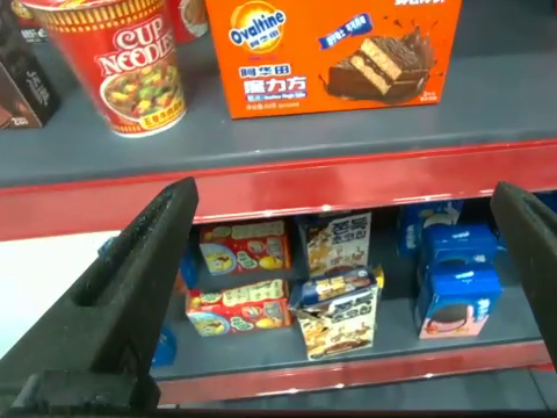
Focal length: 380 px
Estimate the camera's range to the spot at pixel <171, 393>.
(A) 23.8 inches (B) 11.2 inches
(A) 23.8 inches
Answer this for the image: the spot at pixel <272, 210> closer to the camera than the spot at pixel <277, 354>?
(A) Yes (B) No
(A) Yes
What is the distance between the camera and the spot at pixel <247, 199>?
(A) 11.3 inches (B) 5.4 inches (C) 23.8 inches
(A) 11.3 inches
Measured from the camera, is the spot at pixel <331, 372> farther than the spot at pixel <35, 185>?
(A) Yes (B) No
(A) Yes
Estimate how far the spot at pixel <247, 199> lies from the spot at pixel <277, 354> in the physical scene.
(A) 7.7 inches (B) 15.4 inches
(B) 15.4 inches
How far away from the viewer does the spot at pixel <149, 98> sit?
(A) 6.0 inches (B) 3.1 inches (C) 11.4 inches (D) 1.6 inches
(C) 11.4 inches
